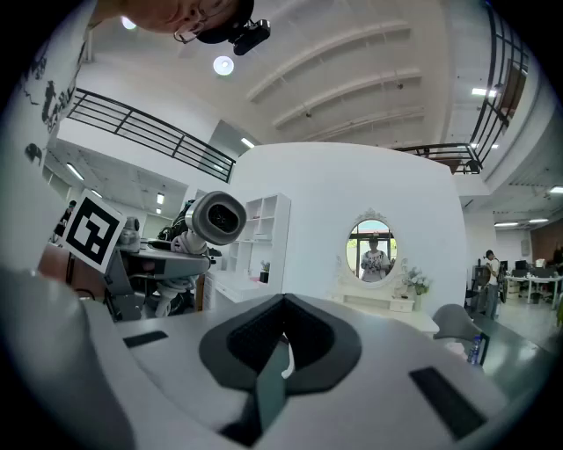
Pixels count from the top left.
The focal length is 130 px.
- What's the depth of the spot at pixel x=318, y=248 in this frame? In cm, please. Roughly is fine.
- 137 cm.
- Where along the depth axis is the spot at pixel x=259, y=111, counting from the camera? In cm, please. Roughly is fine.
- 391 cm.
- Note to self: check how much farther the spot at pixel x=332, y=211 is from the camera than the spot at pixel x=385, y=218. In cm, please. Roughly is fine.
- 34 cm.
- The spot at pixel x=403, y=272: less than 36 cm from camera?
- No.
- Is the spot at pixel x=338, y=277 or the spot at pixel x=246, y=180 the nearer one?
- The spot at pixel x=338, y=277.
- what's the real distance the spot at pixel x=332, y=211 to the spot at pixel x=338, y=277
In cm, please. Roughly is fine.
- 67 cm.
